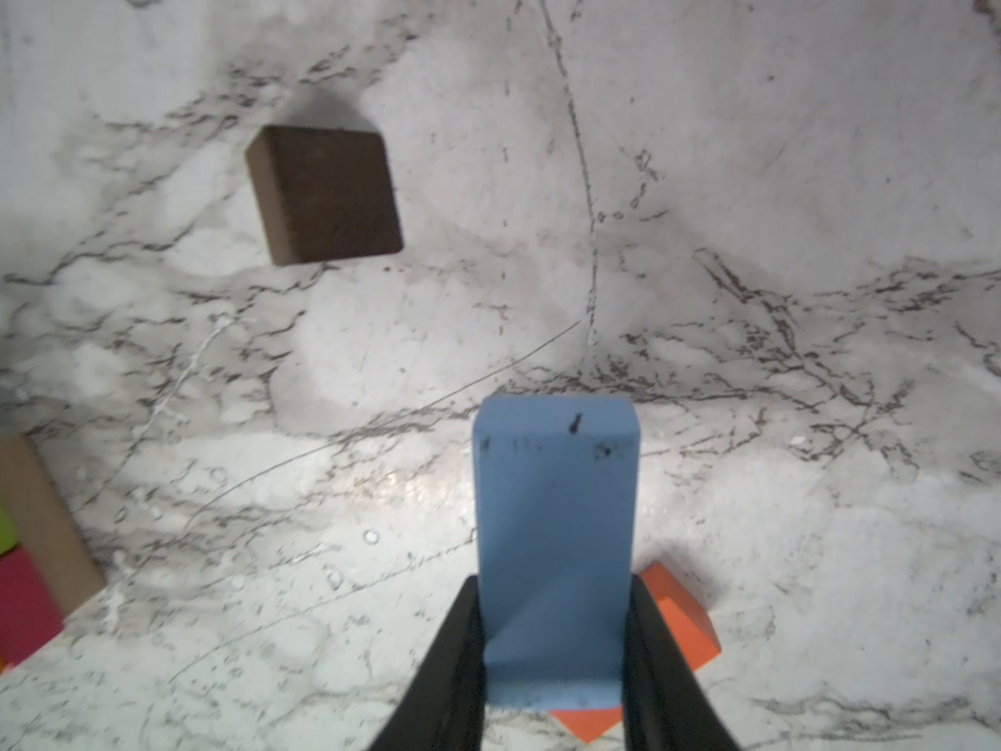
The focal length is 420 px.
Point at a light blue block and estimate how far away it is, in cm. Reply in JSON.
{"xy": [555, 447], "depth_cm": 7.2}
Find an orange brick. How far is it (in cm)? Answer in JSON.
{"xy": [684, 616], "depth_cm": 13.3}
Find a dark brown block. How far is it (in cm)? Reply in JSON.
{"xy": [318, 173], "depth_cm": 10.3}
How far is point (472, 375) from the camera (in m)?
0.13
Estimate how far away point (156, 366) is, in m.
0.13
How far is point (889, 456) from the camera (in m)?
0.13
